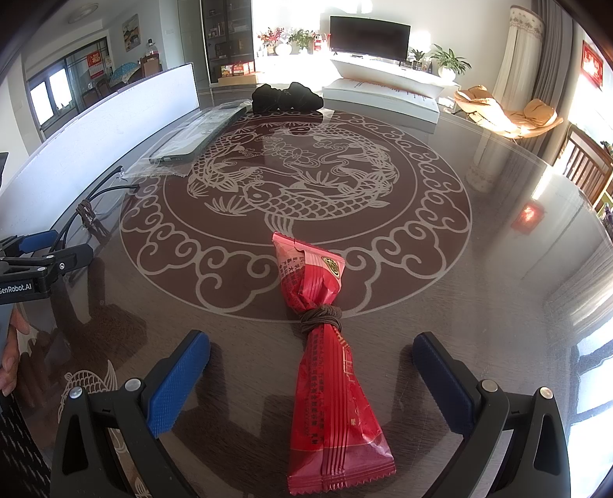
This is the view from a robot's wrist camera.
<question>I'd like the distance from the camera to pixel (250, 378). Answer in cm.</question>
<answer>10.0</answer>
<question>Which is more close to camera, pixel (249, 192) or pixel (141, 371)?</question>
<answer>pixel (141, 371)</answer>
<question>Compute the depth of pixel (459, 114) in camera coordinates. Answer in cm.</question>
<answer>165.1</answer>
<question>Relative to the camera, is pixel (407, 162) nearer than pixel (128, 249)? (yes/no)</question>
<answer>No</answer>
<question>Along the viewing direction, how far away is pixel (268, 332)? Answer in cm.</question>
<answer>11.5</answer>
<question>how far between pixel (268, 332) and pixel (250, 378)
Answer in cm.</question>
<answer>2.5</answer>
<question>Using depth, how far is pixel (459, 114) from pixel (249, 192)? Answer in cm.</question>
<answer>240.9</answer>
